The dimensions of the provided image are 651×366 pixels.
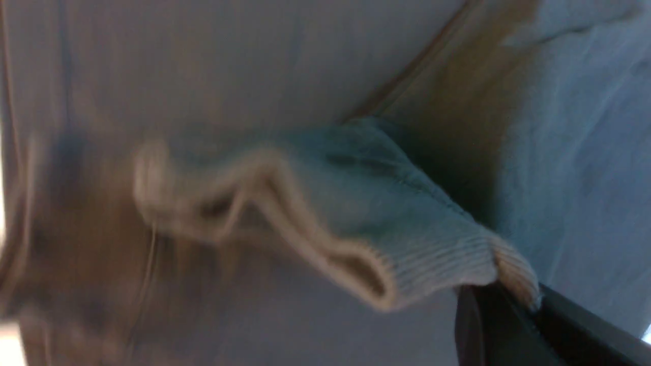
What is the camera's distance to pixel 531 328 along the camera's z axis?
0.091 m

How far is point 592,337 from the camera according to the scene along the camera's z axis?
88mm

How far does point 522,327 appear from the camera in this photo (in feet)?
0.298

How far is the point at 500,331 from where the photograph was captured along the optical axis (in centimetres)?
9.0

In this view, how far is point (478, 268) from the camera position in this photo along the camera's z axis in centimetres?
10.8

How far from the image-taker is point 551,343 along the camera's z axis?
89 millimetres

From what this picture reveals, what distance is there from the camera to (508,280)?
106mm

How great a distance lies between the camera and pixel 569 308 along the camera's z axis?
97 mm
